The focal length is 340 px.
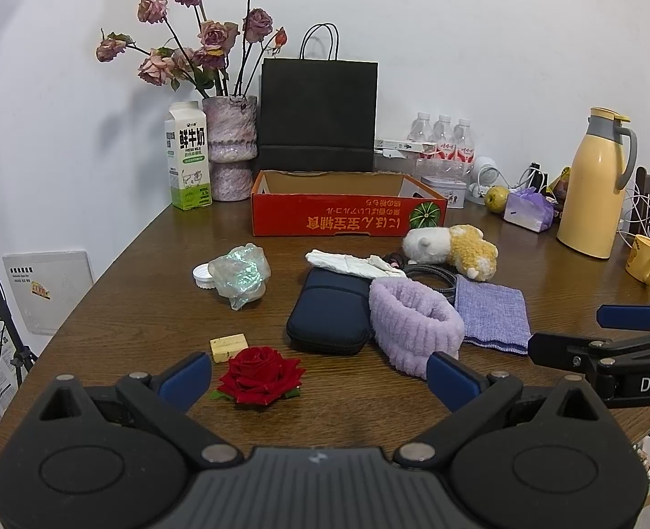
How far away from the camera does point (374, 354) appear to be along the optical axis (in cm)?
28.8

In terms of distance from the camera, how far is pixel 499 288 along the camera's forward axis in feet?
1.308

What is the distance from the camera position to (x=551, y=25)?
681 millimetres

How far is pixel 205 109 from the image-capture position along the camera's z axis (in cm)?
63.9

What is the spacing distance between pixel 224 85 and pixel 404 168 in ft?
1.454

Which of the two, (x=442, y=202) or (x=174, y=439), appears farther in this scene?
(x=442, y=202)

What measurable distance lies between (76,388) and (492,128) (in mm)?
1027

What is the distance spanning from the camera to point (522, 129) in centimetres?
83.5

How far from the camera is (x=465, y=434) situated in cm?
6.4

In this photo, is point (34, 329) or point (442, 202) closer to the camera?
point (442, 202)

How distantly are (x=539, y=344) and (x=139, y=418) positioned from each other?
0.183 metres

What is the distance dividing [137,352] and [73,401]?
0.751 feet

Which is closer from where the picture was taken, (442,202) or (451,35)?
(442,202)

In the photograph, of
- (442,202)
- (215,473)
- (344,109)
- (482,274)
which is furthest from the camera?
(344,109)

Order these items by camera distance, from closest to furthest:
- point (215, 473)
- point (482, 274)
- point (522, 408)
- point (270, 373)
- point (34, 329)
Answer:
1. point (215, 473)
2. point (522, 408)
3. point (270, 373)
4. point (482, 274)
5. point (34, 329)

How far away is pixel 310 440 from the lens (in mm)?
204

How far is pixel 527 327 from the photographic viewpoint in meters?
0.318

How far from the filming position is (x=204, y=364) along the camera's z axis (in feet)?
0.426

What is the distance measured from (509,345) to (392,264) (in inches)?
6.80

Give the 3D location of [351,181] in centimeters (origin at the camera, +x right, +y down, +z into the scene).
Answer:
(6.0, -18.3, 73.2)

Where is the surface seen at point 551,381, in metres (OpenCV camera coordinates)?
(0.209, 0.106, 0.247)

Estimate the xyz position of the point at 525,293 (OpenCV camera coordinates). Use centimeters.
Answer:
(27.1, 3.8, 39.9)

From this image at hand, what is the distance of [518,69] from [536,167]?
30.9 centimetres
